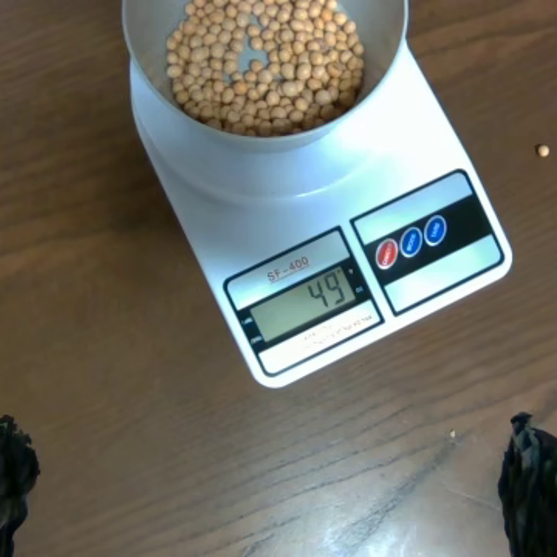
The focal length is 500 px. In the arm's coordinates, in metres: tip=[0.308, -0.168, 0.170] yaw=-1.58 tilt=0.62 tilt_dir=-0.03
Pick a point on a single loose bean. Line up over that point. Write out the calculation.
Single loose bean: at (542, 150)
Going straight down, the gripper lands at: (265, 395)
Offset right in the image: about 0.157 m
Offset up in the image: about 0.138 m
Image right, in the arm's axes = (cos(yaw), sin(yaw)) = (cos(-1.58), sin(-1.58)) = (-0.009, -1.000)
Image up, in the arm's axes = (-sin(yaw), cos(yaw)) = (1.000, -0.009)
Move = offset right * image right + offset up * image up = 0.157 * (-0.009, -1.000) + 0.138 * (1.000, -0.009) = (0.137, -0.158) m
New position = tip + move = (0.308, -0.168) + (0.137, -0.158) = (0.445, -0.326) m
Length of the move = sqrt(0.137^2 + (-0.158)^2) = 0.209 m
Already lined up (within 0.02 m)? 0.209 >= 0.02, so no
